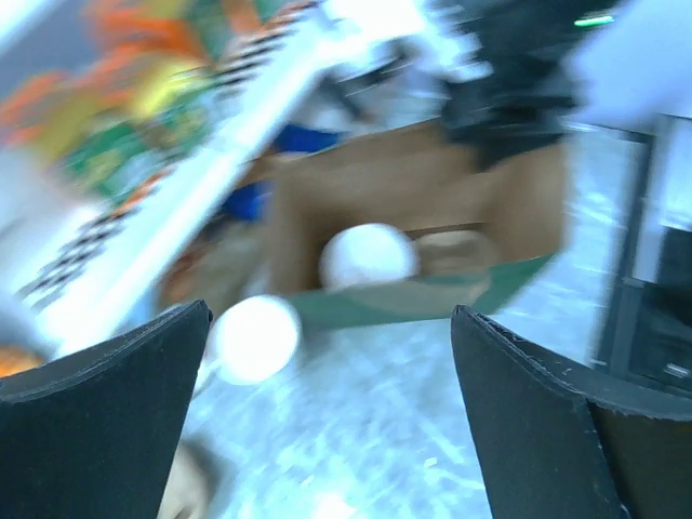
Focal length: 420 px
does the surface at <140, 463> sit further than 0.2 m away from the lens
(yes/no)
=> no
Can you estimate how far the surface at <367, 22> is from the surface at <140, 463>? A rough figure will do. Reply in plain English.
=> The direct distance between the surface at <140, 463> and the surface at <367, 22> works out to 0.20 m.
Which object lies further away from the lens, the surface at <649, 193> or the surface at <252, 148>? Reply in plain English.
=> Of the surface at <649, 193> and the surface at <252, 148>, the more distant from the viewpoint is the surface at <649, 193>.
